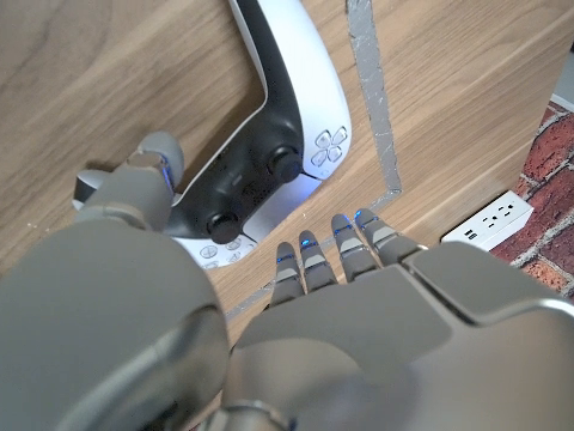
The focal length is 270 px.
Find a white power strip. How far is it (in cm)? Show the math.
Position in the image: (501, 219)
Endpoints: (478, 211), (499, 242)
Span in pixels = √((499 − 478)² + (242 − 211)²) = 37 px
Real span ≈ 6.1 cm
Depth = focal length × real span / span in pixels = 270 × 6.1 / 37 = 44.5 cm
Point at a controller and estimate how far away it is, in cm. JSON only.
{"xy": [282, 151], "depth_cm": 14.9}
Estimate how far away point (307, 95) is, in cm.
14.1
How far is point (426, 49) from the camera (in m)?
0.202
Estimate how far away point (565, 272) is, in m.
0.427
